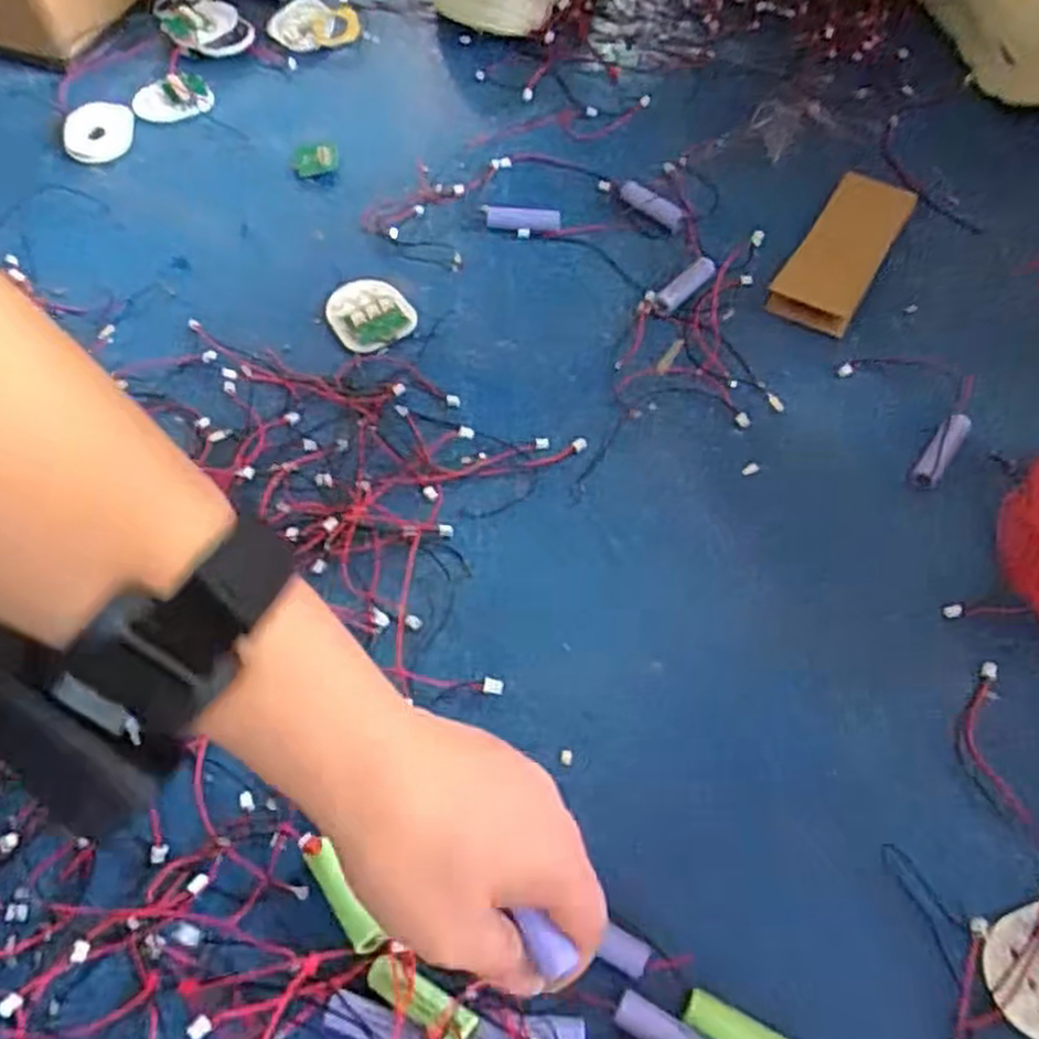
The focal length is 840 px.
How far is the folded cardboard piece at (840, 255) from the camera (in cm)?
54.6
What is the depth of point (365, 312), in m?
0.531
